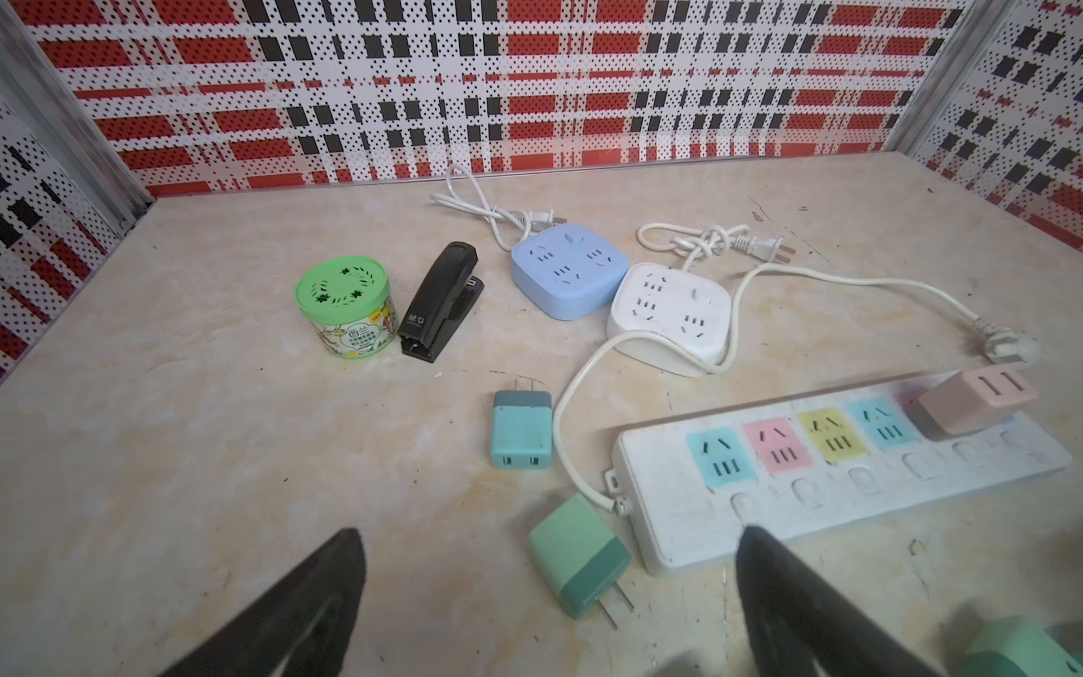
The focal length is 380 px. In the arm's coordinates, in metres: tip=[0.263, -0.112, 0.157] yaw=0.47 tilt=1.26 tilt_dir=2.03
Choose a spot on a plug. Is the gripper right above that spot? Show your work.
Plug: at (581, 555)
Spot straight below the gripper: (536, 657)
Error right in the picture ≈ 0.023 m
Error up in the picture ≈ 0.037 m
Picture right, in the arm's axes = (cos(yaw), sin(yaw)) = (cos(0.47), sin(0.47)) = (0.892, 0.453)
Picture up, in the arm's axes = (-sin(yaw), cos(yaw)) = (-0.453, 0.892)
Move = error right · picture right + error up · picture up = 0.023 · (0.892, 0.453) + 0.037 · (-0.453, 0.892) = (0.004, 0.043) m
Goal = tip + move = (0.263, -0.112) + (0.004, 0.043) = (0.267, -0.069) m
Length of the move = √(0.004² + 0.043²) = 0.043 m
Lined up (within 0.02 m)? 0.043 ≥ 0.02, so no
